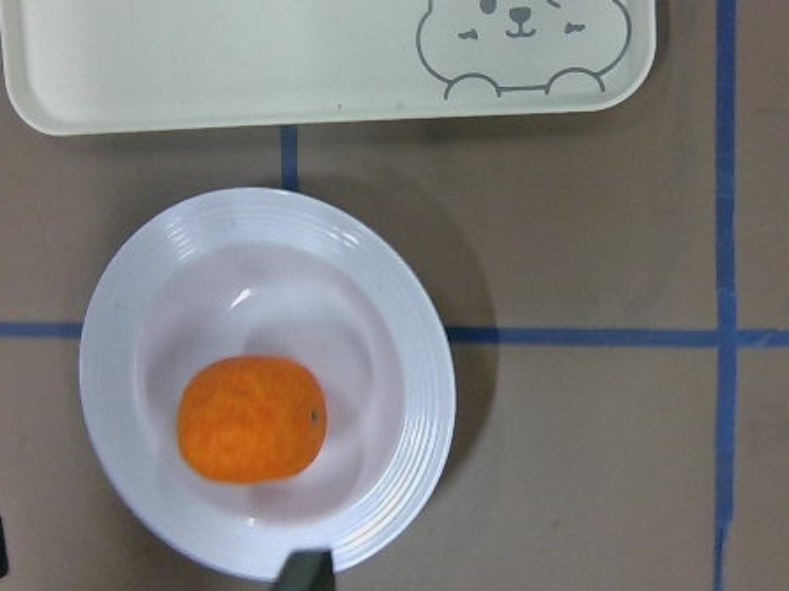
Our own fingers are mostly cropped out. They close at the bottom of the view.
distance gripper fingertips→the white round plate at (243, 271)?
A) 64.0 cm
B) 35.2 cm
B
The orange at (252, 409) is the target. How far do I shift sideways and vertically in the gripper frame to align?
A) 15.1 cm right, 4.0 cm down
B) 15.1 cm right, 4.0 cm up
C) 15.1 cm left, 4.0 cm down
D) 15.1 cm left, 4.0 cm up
C
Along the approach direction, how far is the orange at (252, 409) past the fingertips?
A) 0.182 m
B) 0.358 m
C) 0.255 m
C
